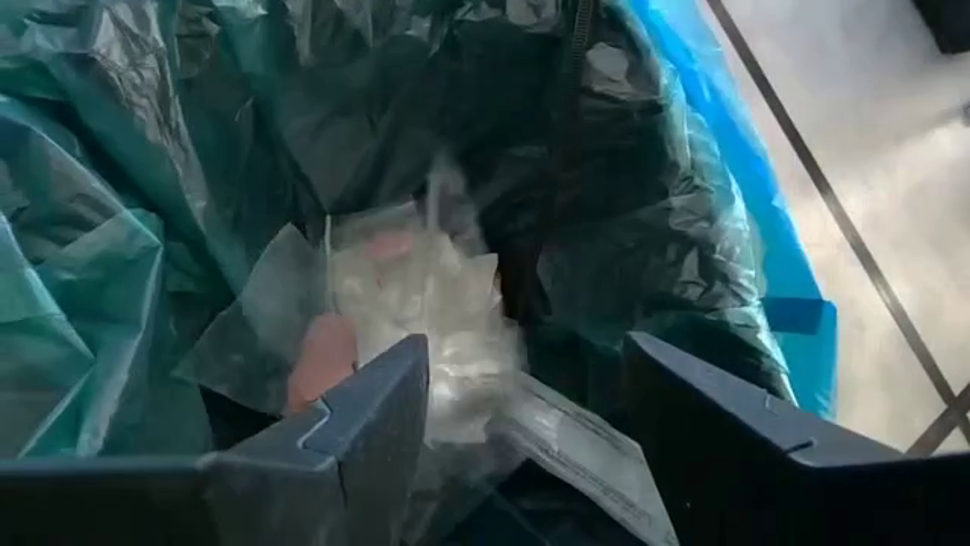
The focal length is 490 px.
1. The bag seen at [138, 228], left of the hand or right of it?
left
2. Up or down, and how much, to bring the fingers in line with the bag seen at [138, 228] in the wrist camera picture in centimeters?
up: 3.0
